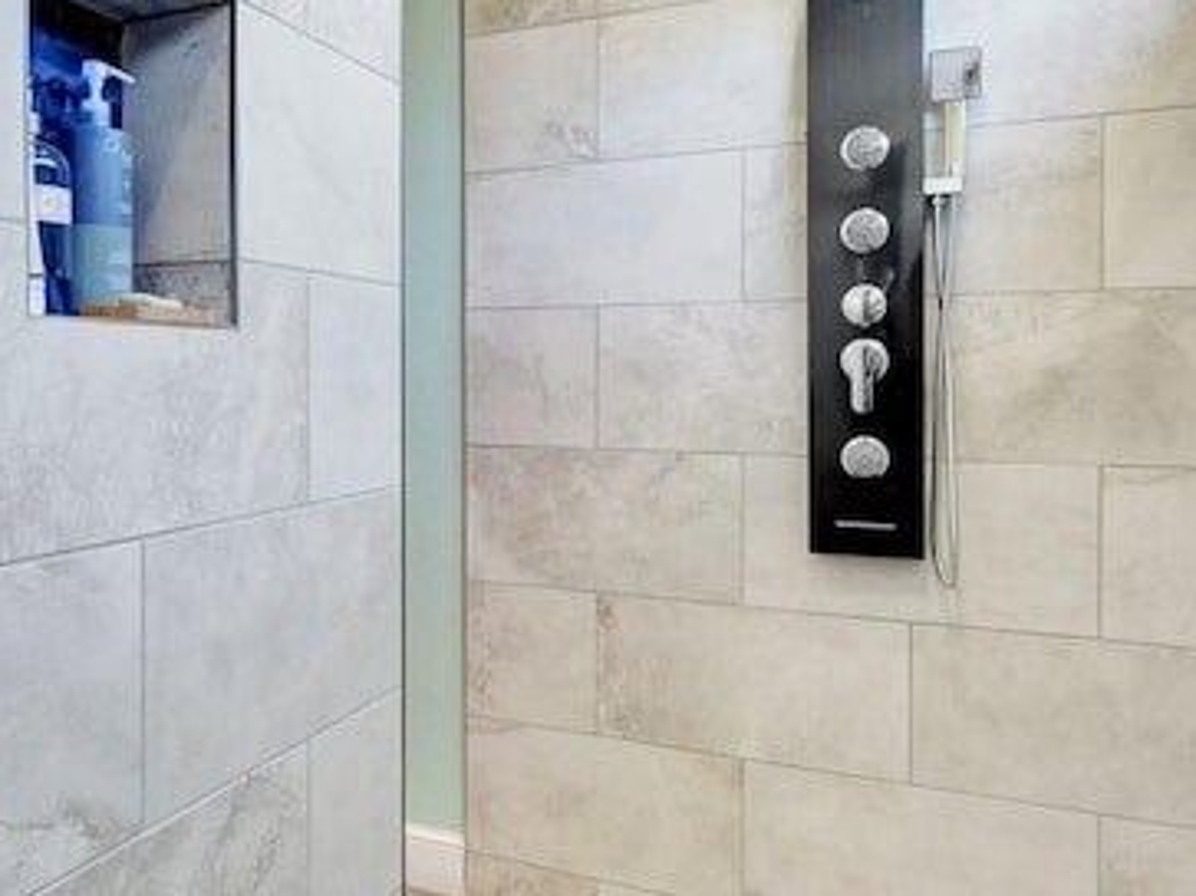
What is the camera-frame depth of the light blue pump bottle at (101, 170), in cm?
90.2
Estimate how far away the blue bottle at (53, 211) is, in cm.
85.0
